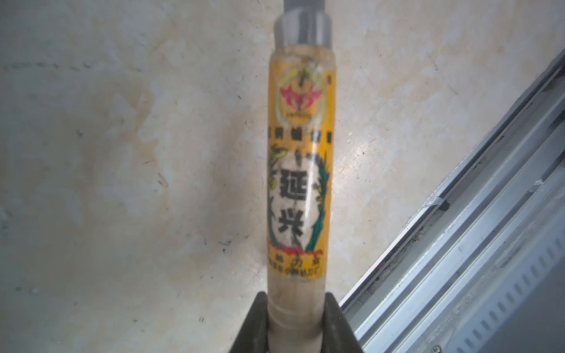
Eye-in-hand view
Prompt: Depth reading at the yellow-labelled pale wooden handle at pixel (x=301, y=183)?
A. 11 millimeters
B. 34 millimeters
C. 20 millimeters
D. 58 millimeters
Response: D. 58 millimeters

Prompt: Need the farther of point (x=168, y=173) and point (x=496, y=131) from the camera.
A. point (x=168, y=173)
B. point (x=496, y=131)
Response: B. point (x=496, y=131)

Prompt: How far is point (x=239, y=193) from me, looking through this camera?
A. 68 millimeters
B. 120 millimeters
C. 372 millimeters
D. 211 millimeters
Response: B. 120 millimeters

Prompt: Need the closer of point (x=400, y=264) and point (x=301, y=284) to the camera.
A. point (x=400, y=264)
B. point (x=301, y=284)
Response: B. point (x=301, y=284)

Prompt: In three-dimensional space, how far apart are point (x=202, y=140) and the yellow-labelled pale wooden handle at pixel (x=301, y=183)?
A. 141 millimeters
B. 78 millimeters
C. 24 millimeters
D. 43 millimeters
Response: B. 78 millimeters

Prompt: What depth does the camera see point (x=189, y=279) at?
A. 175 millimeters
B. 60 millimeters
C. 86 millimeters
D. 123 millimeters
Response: D. 123 millimeters

